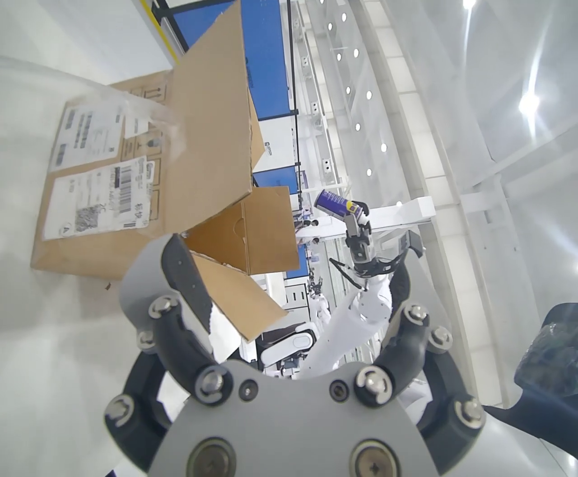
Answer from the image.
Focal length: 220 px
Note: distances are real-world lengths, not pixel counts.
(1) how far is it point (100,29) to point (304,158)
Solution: approx. 5467 mm
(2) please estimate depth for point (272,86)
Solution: approx. 2554 mm
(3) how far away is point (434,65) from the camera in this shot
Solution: approx. 4065 mm
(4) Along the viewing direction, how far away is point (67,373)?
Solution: approx. 229 mm
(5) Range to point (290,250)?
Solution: approx. 504 mm
